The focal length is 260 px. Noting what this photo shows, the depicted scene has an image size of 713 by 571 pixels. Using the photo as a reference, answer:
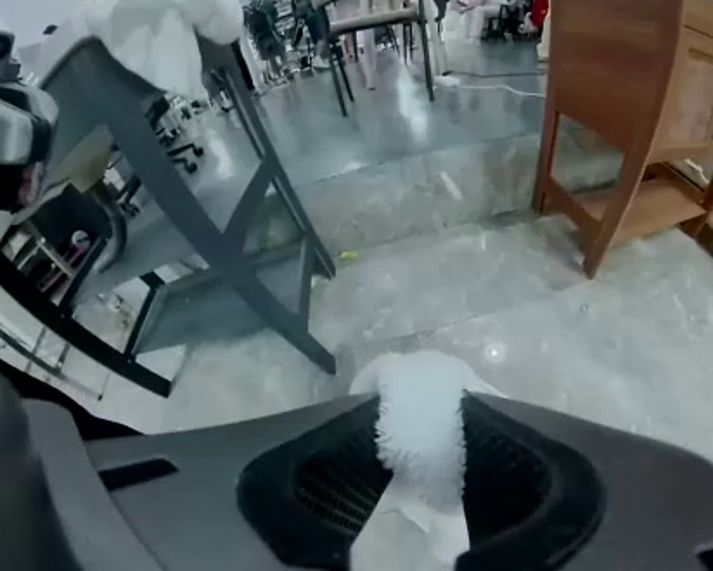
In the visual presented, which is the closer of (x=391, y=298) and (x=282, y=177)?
(x=282, y=177)

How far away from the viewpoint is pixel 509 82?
3.390 ft

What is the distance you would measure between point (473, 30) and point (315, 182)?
447.7 centimetres

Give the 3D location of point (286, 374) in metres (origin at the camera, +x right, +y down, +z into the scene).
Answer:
(-0.204, 0.252, 0.745)

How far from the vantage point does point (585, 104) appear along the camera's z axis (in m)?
0.372

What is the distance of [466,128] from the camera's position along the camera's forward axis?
0.735m

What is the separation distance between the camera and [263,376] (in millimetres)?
765

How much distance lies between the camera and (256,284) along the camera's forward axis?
463mm

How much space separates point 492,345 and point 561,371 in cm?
18.5

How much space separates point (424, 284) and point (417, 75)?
1.714m

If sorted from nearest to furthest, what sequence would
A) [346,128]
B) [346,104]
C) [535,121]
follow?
[535,121] → [346,128] → [346,104]

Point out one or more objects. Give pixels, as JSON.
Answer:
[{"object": "towel", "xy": [416, 429]}]

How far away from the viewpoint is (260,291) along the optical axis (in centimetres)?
47.0

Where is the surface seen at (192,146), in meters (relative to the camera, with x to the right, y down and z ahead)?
(-1.184, -0.921, 1.613)

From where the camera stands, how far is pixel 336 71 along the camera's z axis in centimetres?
105.6

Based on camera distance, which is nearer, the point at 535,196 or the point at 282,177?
the point at 282,177

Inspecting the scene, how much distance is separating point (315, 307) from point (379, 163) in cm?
49.3

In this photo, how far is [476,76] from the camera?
1.216m
